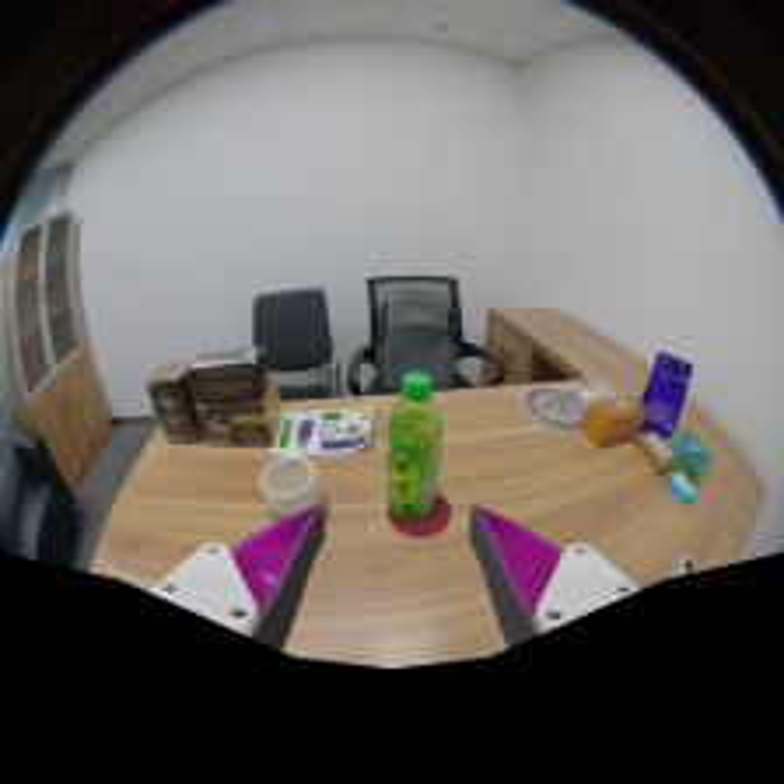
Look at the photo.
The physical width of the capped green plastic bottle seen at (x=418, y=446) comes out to 2.2 in.
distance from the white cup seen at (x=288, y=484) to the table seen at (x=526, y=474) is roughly 14.6 in
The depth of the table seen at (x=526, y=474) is 18.0 in.
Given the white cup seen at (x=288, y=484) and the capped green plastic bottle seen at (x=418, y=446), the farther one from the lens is the white cup.
